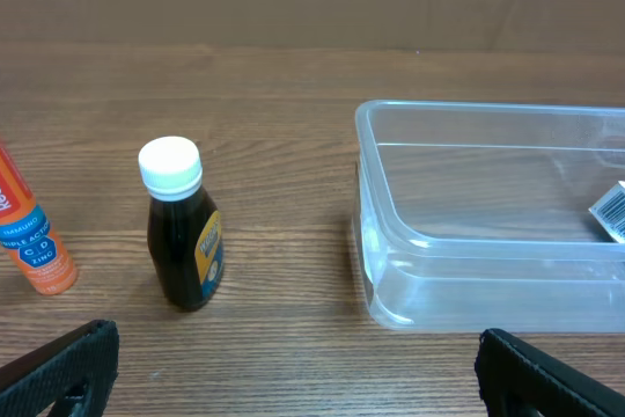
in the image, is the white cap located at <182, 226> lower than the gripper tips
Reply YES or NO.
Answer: NO.
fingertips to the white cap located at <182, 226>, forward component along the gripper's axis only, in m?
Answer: 0.104 m.
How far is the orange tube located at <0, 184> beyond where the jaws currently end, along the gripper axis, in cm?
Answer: 10.4 cm.
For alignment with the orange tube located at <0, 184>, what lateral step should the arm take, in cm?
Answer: 14.9 cm to the left.
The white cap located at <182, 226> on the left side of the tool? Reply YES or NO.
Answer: YES.
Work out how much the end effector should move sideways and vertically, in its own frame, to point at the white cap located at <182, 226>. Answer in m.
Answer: 0.060 m to the left, 0.024 m down.
